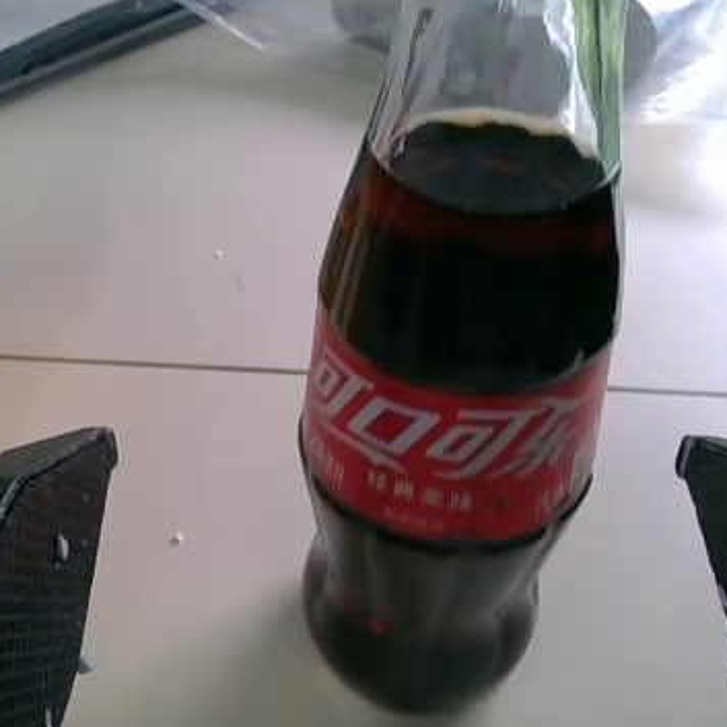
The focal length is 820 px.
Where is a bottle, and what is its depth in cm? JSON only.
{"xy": [472, 258], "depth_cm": 11.6}
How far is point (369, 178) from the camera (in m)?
0.12
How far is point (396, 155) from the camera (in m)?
0.12
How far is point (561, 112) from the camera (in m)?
0.11
